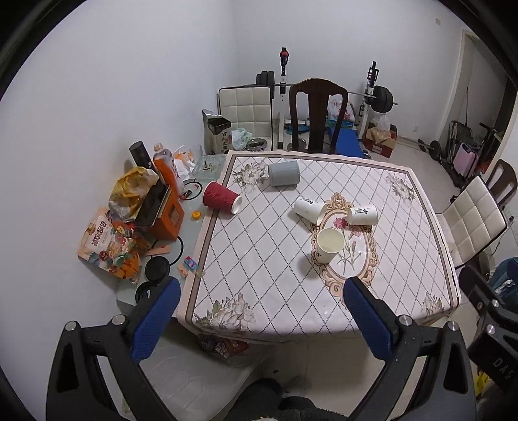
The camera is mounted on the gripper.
Compare the snack bag seen at (112, 246) with the red ribbed paper cup seen at (218, 196): which one is closer to the camera?
the snack bag
Sanity check: how long is the red ribbed paper cup seen at (218, 196) really? I need it in cm.
13.0 cm
More than 20 cm wide: is that true of the grey cylindrical cup seen at (283, 173)? Yes or no?
no
What's the actual width across the red ribbed paper cup seen at (218, 196)? I need it in cm.
7.3 cm
